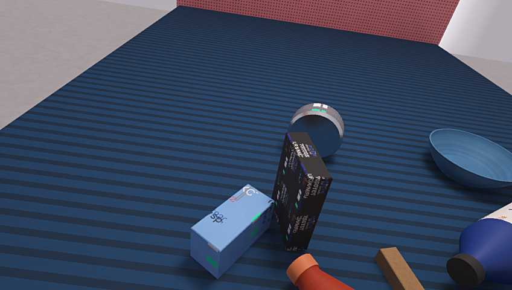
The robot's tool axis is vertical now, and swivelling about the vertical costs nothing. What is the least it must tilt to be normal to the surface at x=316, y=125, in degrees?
90
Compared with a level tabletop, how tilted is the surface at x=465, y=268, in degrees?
90
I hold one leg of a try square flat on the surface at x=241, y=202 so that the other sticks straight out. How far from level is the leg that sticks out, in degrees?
90
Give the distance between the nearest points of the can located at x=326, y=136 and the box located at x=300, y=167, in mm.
104
